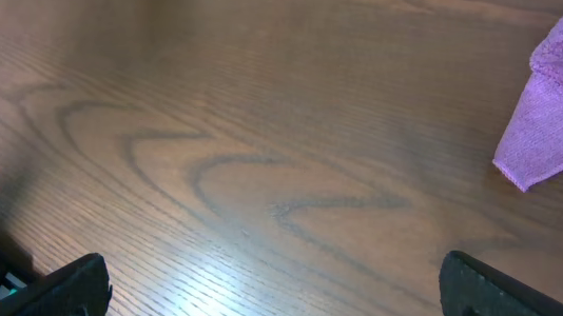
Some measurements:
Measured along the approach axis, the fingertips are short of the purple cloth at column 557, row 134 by 15.9 centimeters.
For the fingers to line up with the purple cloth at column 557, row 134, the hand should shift 20.8 centimeters right.
